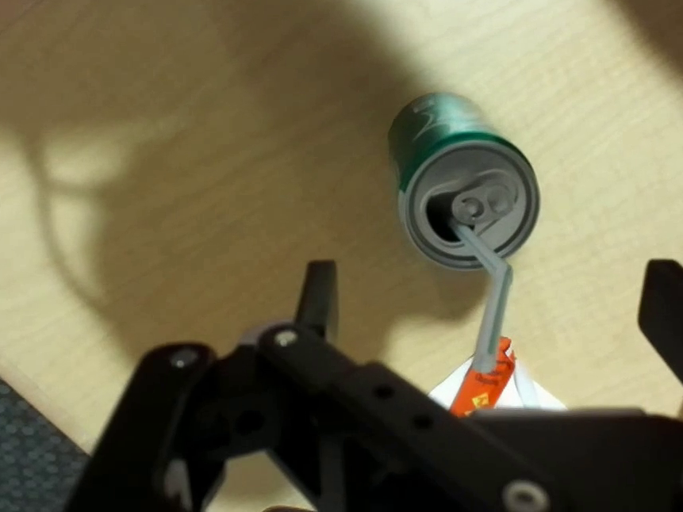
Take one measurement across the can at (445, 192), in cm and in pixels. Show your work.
Physical size ≈ 5.2 cm
Edges: (406, 231), (503, 137)
Size in pixels = √((503 − 406)² + (231 − 137)²) = 135 px
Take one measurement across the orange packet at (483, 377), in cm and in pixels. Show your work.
Physical size ≈ 2.5 cm
Edges: (469, 369), (503, 389)
Size in pixels = √((503 − 469)² + (389 − 369)²) = 39 px
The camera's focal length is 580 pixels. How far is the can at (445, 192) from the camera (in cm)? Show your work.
Depth = focal length × physical size / size in pixels = 580 × 5.2 / 135 = 22.3 cm
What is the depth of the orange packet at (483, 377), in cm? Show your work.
Depth = focal length × physical size / size in pixels = 580 × 2.5 / 39 = 37.2 cm
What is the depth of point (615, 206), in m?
0.341
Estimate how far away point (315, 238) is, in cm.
34.2
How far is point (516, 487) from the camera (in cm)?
7.1
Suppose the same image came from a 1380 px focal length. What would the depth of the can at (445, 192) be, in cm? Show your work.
Depth = focal length × physical size / size in pixels = 1380 × 5.2 / 135 = 53.2 cm
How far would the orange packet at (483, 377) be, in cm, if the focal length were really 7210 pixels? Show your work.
Depth = focal length × physical size / size in pixels = 7210 × 2.5 / 39 = 462.2 cm
